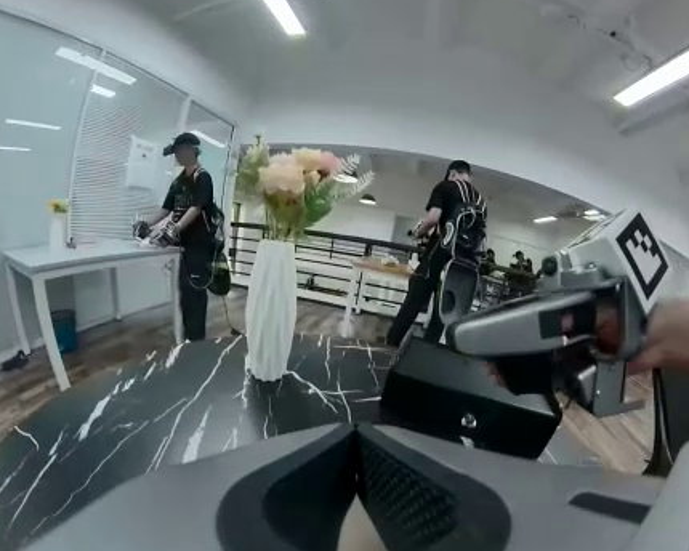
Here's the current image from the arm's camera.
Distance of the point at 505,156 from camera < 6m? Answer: Yes.
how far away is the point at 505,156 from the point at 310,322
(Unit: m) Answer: 3.12
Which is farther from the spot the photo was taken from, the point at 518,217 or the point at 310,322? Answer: point at 518,217
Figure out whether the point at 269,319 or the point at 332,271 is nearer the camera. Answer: point at 269,319
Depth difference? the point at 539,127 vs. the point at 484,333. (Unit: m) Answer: 2.22
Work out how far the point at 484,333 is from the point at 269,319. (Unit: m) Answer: 0.26
